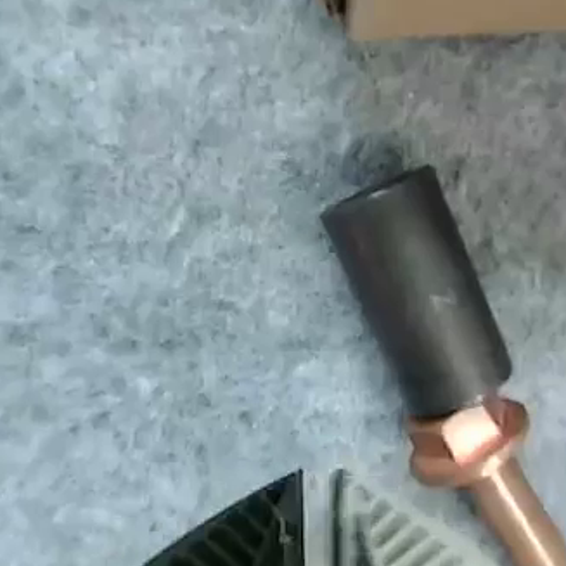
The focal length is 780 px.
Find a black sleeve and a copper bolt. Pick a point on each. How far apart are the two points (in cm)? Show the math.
Black sleeve: pixel (421, 295), depth ~ 11.4 cm
Copper bolt: pixel (525, 525), depth ~ 12.9 cm
Gap across the image ~ 4.1 cm
Depth gap = 12.9 - 11.4 = 1.5 cm
Total distance = sqrt(gap across the image**2 + depth gap**2) = sqrt(4.1**2 + 1.5**2) = 4.4 cm
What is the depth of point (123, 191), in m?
0.12
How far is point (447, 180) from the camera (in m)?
0.12
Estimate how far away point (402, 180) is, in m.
0.11
